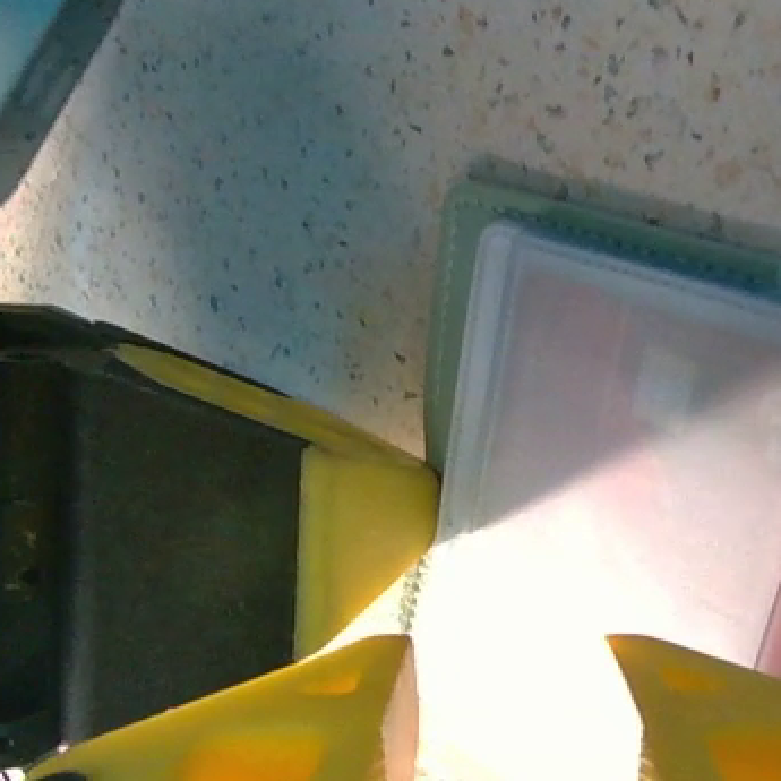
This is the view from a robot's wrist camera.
Compared with panning left, does panning the camera right carry more or less chance of the wallet near (x=675, y=229) blocking the middle of the view? Return JSON.
=> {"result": "more"}
A card covers exactly one half of the image, right or left. Which half must it be if the wallet near (x=675, y=229) is showing? Return JSON.
=> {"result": "left"}
